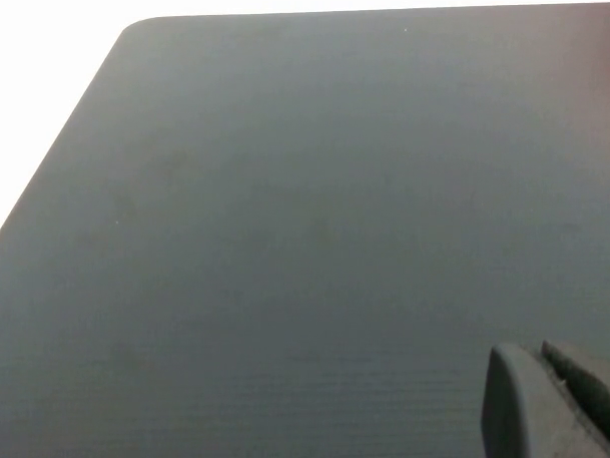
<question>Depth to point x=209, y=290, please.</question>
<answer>28.1 cm</answer>
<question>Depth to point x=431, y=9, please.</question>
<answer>52.5 cm</answer>
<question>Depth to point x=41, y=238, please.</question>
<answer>31.6 cm</answer>
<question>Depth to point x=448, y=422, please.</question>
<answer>22.4 cm</answer>
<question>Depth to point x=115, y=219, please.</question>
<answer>32.4 cm</answer>
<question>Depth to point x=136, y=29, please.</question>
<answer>52.3 cm</answer>
